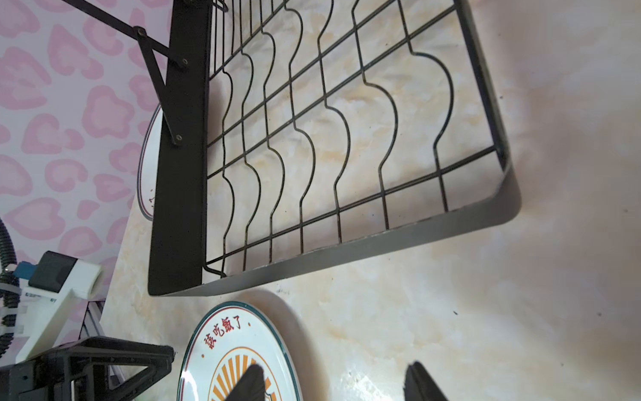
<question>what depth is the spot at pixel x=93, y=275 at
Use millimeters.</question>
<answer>Its depth is about 277 millimeters.</answer>
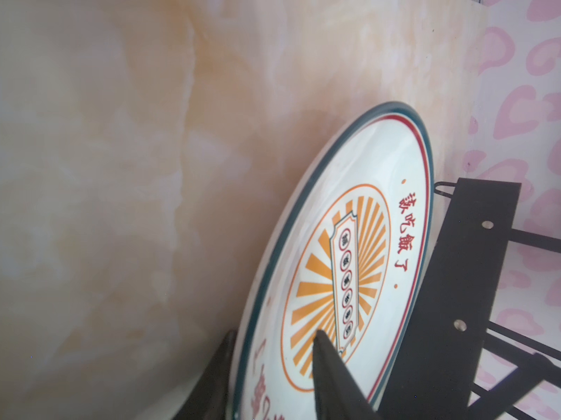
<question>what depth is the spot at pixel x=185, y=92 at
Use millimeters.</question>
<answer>Its depth is about 61 millimeters.</answer>
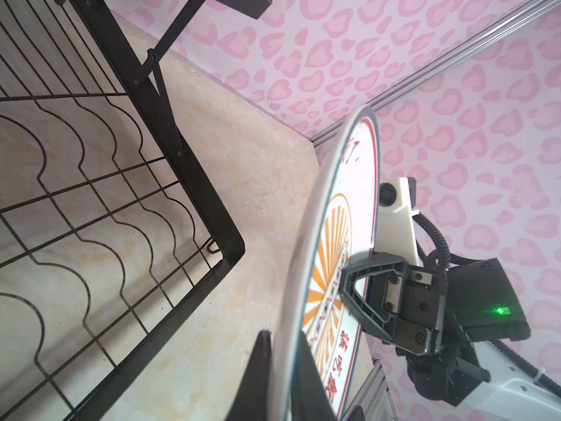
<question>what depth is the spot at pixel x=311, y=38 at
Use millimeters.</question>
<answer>Its depth is about 529 millimeters.</answer>
